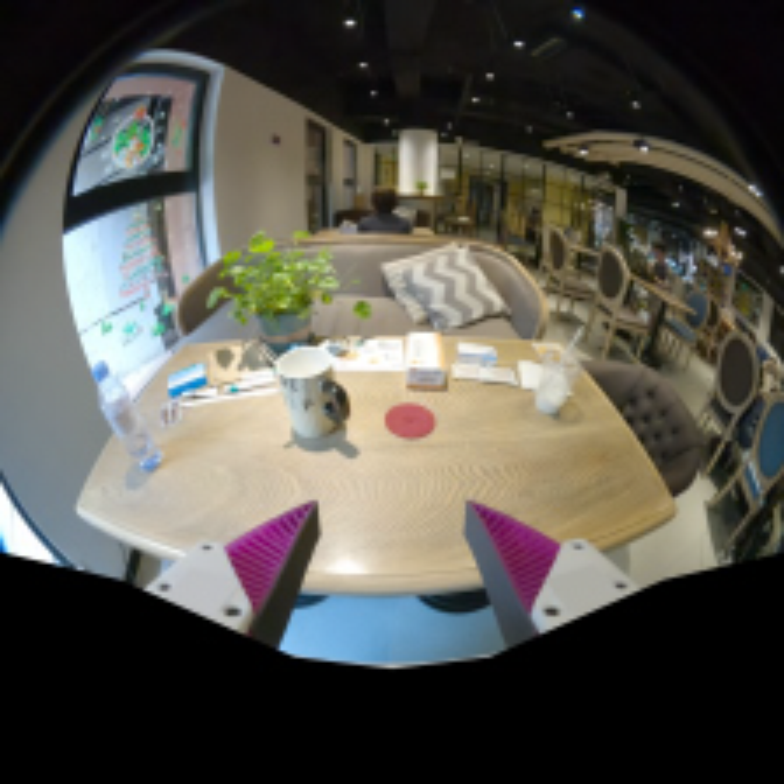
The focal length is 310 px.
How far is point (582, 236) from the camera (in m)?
5.124
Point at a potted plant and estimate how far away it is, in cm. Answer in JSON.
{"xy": [278, 288], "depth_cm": 60.3}
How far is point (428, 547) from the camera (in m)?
0.350
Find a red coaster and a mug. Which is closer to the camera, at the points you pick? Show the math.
Red coaster: pixel (411, 421), depth ≈ 54.1 cm
Mug: pixel (313, 393), depth ≈ 44.2 cm
Compare the depths: 44.2 < 54.1
Answer: mug
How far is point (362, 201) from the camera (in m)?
5.175
